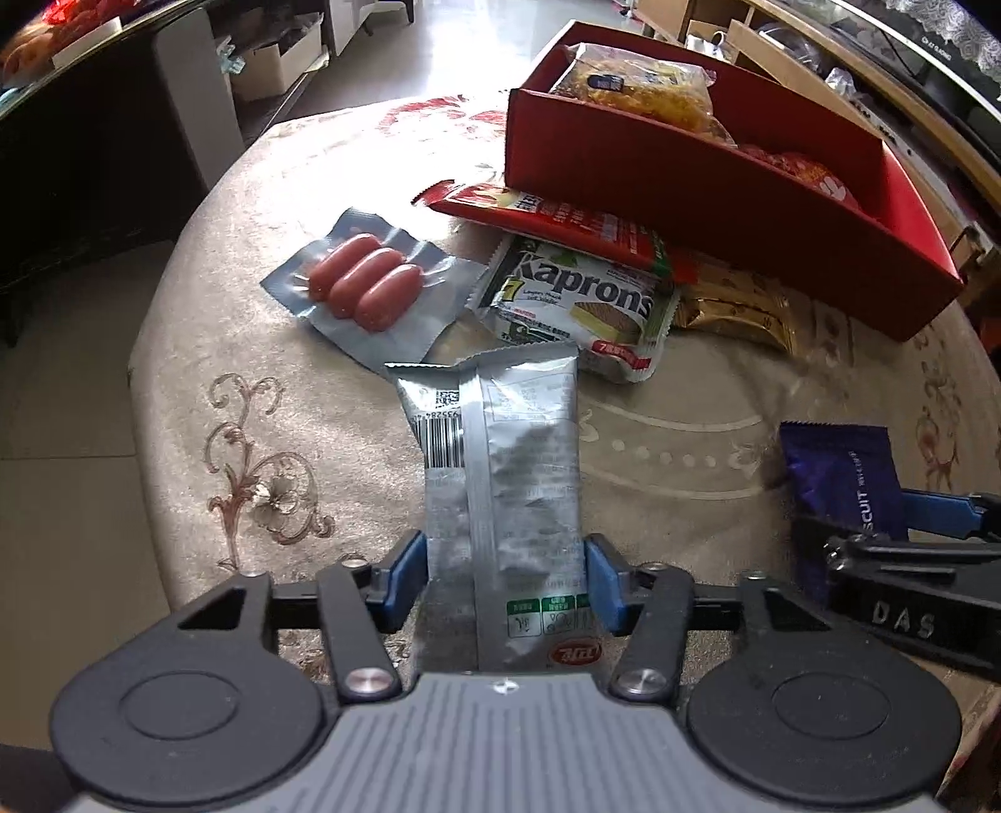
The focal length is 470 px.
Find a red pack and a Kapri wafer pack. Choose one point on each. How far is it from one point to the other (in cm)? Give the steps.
Red pack: pixel (602, 235), depth ≈ 19.4 cm
Kapri wafer pack: pixel (540, 292), depth ≈ 18.8 cm
Gap across the image ≈ 4.3 cm
Depth gap = 19.4 − 18.8 = 0.6 cm
Distance = √(gap across the image² + depth gap²) = √(4.3² + 0.6²) = 4.3 cm
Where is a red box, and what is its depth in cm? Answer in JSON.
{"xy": [881, 264], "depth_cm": 18.1}
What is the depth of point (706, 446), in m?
0.183
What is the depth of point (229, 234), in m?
0.218
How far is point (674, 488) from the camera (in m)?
0.175
